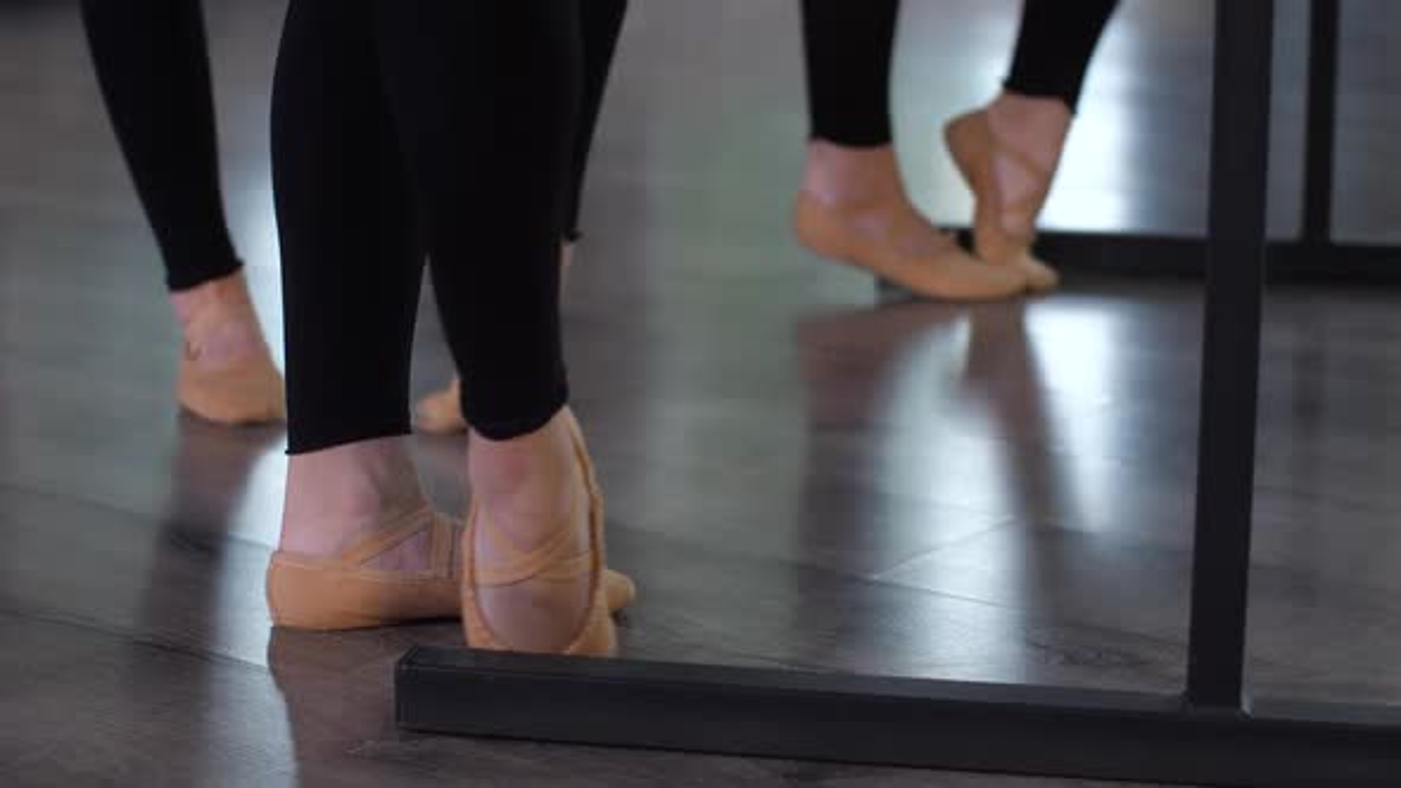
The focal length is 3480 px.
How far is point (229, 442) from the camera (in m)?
2.692
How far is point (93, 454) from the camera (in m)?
2.643
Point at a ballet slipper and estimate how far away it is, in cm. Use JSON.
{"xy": [385, 589], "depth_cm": 219.1}
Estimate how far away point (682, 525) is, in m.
2.437
